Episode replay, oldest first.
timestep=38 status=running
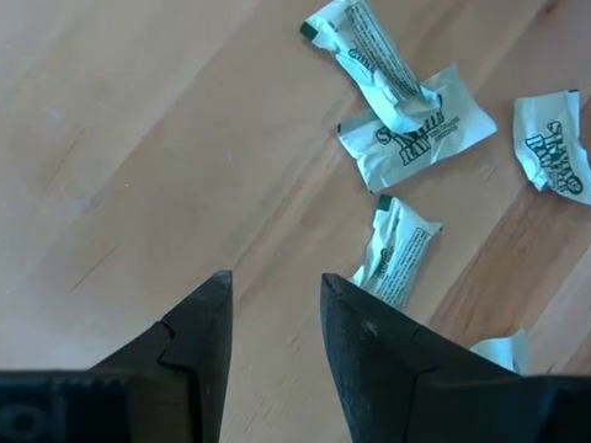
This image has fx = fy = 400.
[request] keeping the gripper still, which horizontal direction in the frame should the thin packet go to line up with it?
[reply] left
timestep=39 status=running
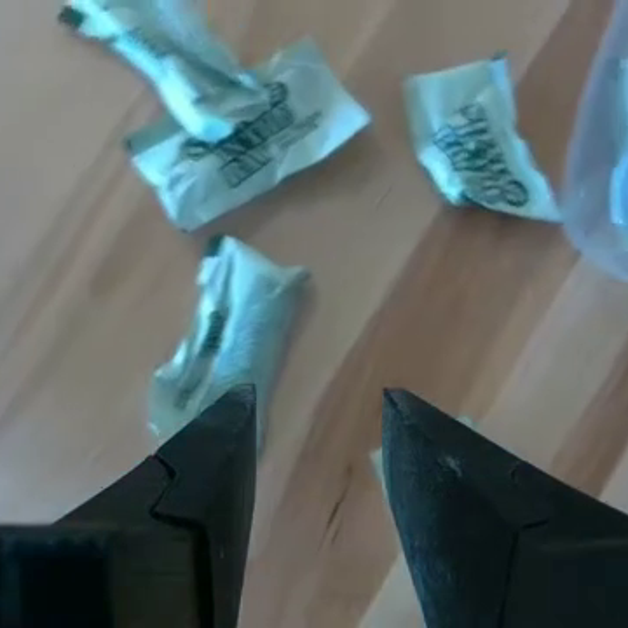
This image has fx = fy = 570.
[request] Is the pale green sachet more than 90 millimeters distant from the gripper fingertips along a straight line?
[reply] no
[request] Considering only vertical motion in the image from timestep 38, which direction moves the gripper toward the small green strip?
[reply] up
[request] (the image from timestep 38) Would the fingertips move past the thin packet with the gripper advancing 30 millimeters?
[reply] no
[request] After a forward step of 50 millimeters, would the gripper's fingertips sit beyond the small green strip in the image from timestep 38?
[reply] no
